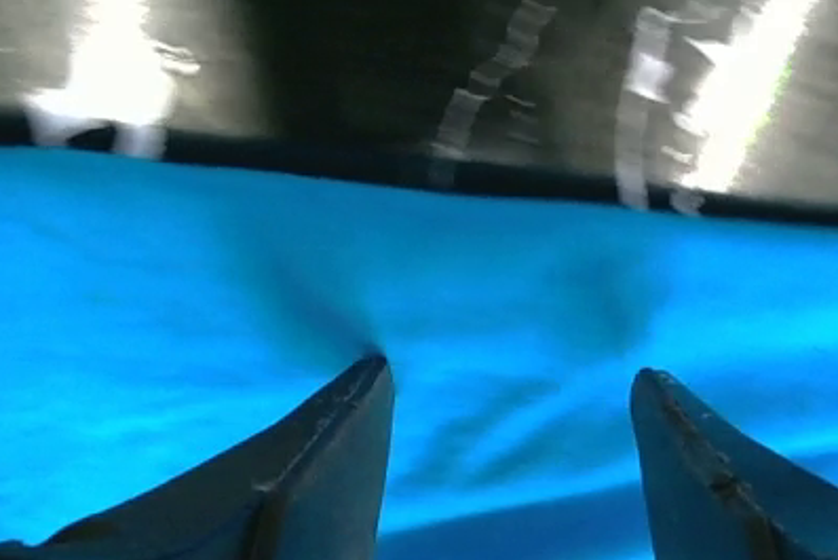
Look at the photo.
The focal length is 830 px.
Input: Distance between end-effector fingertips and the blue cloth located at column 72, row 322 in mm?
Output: Estimated at 73mm.
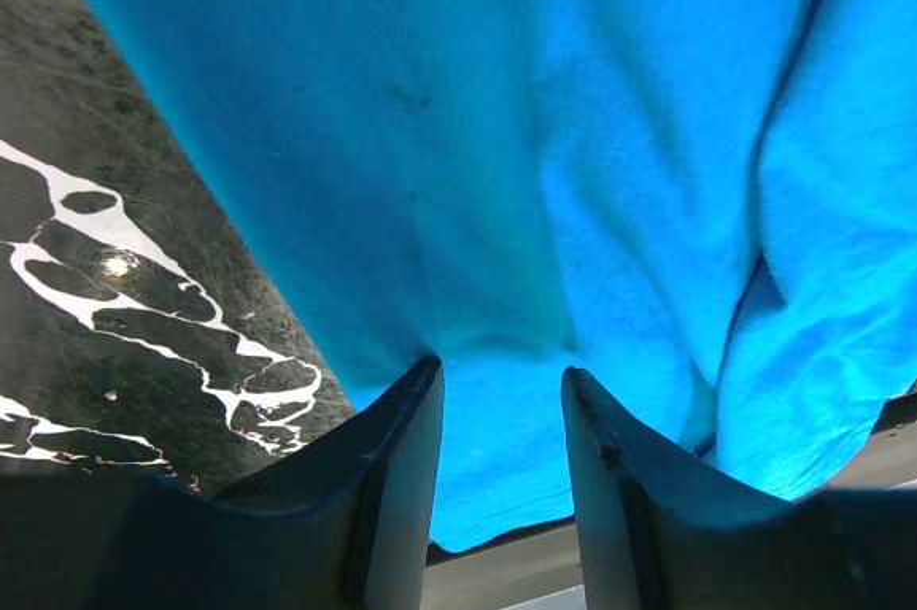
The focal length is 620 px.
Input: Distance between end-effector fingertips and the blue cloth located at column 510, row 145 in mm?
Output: Estimated at 65mm.
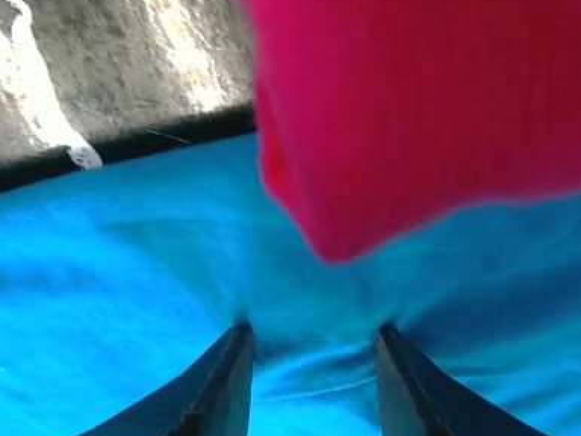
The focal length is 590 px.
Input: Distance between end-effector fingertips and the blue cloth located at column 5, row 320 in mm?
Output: Estimated at 74mm.
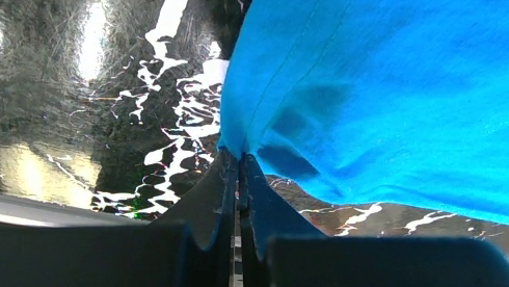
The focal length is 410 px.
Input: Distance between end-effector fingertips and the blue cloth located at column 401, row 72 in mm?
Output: Estimated at 66mm.
